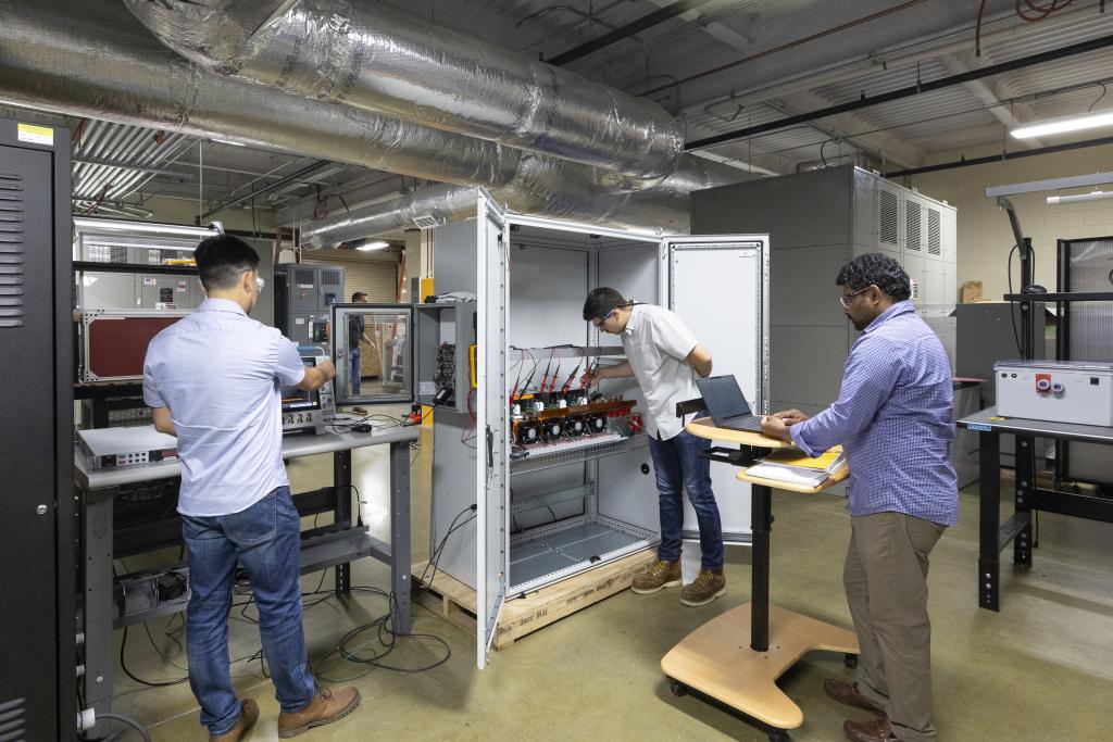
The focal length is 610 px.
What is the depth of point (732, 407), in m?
2.194
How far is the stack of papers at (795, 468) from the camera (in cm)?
187.5
